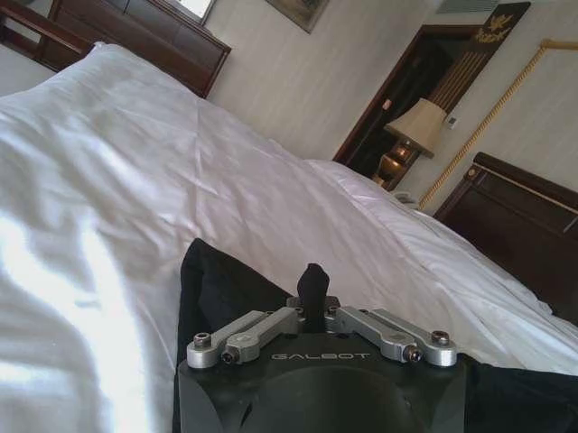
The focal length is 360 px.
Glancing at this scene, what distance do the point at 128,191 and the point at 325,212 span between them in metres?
0.583

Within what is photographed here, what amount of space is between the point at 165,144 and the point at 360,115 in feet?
11.257

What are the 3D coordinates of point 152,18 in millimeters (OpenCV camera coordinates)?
(-991, -1459, 2530)

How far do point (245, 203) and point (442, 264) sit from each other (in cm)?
72.8

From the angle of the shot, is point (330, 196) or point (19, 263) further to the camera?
point (330, 196)

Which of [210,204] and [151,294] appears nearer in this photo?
[151,294]

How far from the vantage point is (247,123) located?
3536mm

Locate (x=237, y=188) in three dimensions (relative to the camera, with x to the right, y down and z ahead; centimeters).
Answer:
(-10.5, -6.6, 71.4)

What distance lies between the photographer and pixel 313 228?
30.37 inches

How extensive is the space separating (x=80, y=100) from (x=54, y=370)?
57.7cm

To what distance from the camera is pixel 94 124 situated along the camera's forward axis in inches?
22.10

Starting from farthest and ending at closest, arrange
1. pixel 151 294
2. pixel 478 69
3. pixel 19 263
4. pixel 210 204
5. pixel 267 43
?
pixel 267 43
pixel 478 69
pixel 210 204
pixel 151 294
pixel 19 263

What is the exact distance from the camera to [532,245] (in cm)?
186.7

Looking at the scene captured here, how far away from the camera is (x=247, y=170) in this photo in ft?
2.853

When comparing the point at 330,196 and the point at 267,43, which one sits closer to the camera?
the point at 330,196

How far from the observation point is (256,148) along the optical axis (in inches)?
44.89

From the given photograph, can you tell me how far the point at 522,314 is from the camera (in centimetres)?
91.9

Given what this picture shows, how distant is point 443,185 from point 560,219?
82.3 cm

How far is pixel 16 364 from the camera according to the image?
210 millimetres

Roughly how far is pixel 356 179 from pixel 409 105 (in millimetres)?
2366

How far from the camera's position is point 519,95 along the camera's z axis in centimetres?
229.4

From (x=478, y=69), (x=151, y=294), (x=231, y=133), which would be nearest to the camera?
(x=151, y=294)

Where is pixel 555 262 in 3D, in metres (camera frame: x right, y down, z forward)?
(1.311, 0.202, 1.752)
